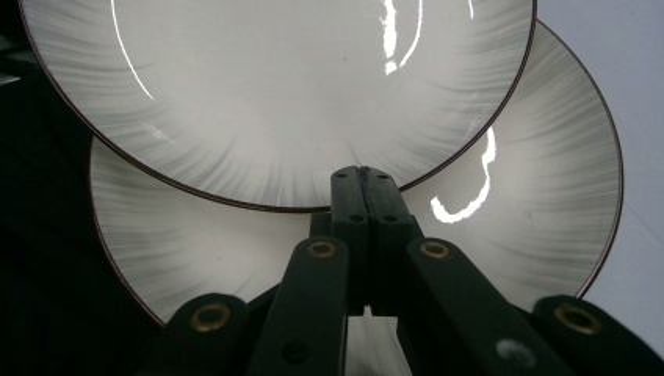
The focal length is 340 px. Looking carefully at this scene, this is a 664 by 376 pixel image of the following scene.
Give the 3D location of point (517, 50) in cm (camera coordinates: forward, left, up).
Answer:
(13.7, -7.5, 5.5)

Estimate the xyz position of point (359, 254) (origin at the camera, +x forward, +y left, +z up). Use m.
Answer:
(0.077, -0.006, -0.015)

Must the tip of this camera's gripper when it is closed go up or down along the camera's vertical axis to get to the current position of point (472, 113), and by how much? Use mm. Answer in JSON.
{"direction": "up", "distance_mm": 35}

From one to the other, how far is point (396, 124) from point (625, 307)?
0.111 m

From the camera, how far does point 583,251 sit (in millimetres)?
101

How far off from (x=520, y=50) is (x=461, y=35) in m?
0.025

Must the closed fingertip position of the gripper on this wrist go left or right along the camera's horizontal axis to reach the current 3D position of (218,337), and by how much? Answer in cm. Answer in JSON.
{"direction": "left", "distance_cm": 2.6}

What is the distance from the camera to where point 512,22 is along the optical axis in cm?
13.8

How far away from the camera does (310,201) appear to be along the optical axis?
5.19 inches

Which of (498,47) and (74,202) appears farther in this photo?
(74,202)

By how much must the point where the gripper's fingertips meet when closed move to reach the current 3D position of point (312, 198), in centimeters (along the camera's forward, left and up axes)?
(2.1, 1.6, 0.2)

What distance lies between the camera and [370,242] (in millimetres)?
79

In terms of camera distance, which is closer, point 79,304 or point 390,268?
point 390,268

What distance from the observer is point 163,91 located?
133 millimetres

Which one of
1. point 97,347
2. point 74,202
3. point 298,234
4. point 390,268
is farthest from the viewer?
point 74,202

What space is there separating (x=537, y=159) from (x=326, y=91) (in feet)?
0.307

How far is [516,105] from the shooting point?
0.138m

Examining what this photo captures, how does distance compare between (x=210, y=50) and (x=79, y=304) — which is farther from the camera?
(x=79, y=304)

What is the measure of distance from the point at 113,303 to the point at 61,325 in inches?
1.02

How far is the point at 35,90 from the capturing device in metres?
0.263

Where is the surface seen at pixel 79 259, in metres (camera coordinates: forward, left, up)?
(0.206, 0.154, -0.044)

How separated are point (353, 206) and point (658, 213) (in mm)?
147

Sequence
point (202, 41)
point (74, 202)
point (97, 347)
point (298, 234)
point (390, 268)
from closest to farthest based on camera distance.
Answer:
point (390, 268), point (298, 234), point (202, 41), point (97, 347), point (74, 202)

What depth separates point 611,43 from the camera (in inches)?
7.59

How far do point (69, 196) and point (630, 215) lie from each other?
0.311m

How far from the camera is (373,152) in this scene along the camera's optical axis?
0.144 metres

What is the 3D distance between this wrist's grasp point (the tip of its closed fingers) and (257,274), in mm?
41
